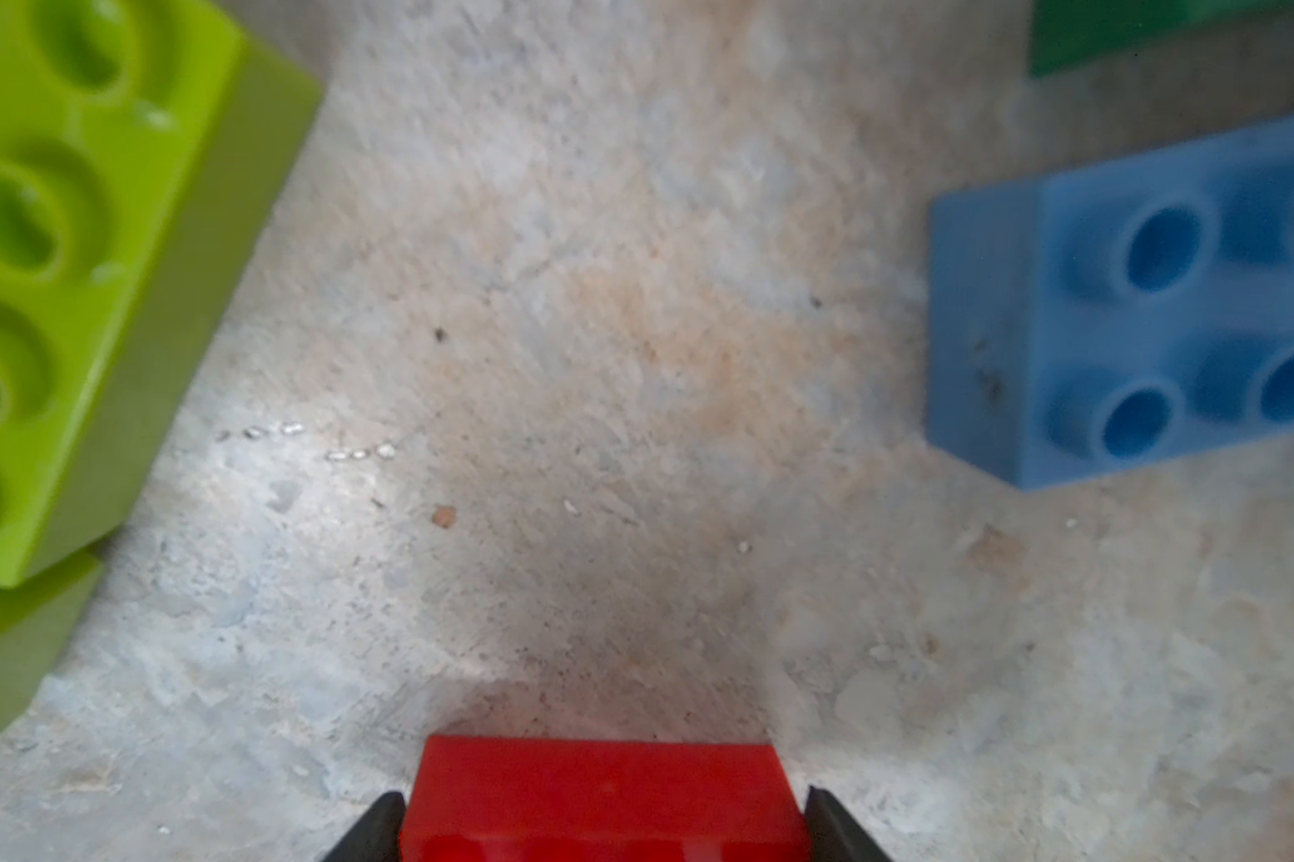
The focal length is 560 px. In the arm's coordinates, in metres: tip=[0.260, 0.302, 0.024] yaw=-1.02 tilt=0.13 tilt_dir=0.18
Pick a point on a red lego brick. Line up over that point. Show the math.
Red lego brick: at (579, 852)
Going straight down, the gripper lands at: (602, 811)
Gap right in the picture ~ -0.004 m
Gap up in the picture ~ 0.007 m (measured in the arm's xy plane; from this camera angle, the point appears below the landing spot)
Picture right, in the arm's axes = (cos(yaw), sin(yaw)) = (cos(-1.02), sin(-1.02)) = (0.523, -0.852)
Picture up, in the arm's axes = (-sin(yaw), cos(yaw)) = (0.852, 0.523)
Move = gap right * picture right + gap up * picture up = -0.004 * (0.523, -0.852) + 0.007 * (0.852, 0.523) = (0.004, 0.007) m
New position = tip + move = (0.260, 0.302) + (0.004, 0.007) = (0.264, 0.309) m
Length of the move = sqrt(0.004**2 + 0.007**2) = 0.008 m
Already lined up (within 0.02 m)? 0.008 < 0.02, so yes
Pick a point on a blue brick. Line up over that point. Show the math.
Blue brick: at (1178, 297)
Going straight down, the gripper lands at: (602, 811)
Gap right in the picture ~ 0.061 m
Gap up in the picture ~ 0.079 m
Picture right, in the arm's axes = (cos(yaw), sin(yaw)) = (cos(-1.02), sin(-1.02)) = (0.523, -0.852)
Picture up, in the arm's axes = (-sin(yaw), cos(yaw)) = (0.852, 0.523)
Move = gap right * picture right + gap up * picture up = 0.061 * (0.523, -0.852) + 0.079 * (0.852, 0.523) = (0.099, -0.011) m
New position = tip + move = (0.260, 0.302) + (0.099, -0.011) = (0.359, 0.291) m
Length of the move = sqrt(0.099**2 + (-0.011)**2) = 0.100 m
Already lined up (within 0.02 m)? 0.100 >= 0.02, so no
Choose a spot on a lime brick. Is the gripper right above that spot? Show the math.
Lime brick: at (63, 124)
Going straight down, the gripper lands at: (602, 811)
Gap right in the picture ~ -0.050 m
Gap up in the picture ~ 0.092 m
Picture right, in the arm's axes = (cos(yaw), sin(yaw)) = (cos(-1.02), sin(-1.02)) = (0.523, -0.852)
Picture up, in the arm's axes = (-sin(yaw), cos(yaw)) = (0.852, 0.523)
Move = gap right * picture right + gap up * picture up = -0.050 * (0.523, -0.852) + 0.092 * (0.852, 0.523) = (0.052, 0.091) m
New position = tip + move = (0.260, 0.302) + (0.052, 0.091) = (0.312, 0.393) m
Length of the move = sqrt(0.052**2 + 0.091**2) = 0.105 m
Lined up (within 0.02 m)? 0.105 >= 0.02, so no
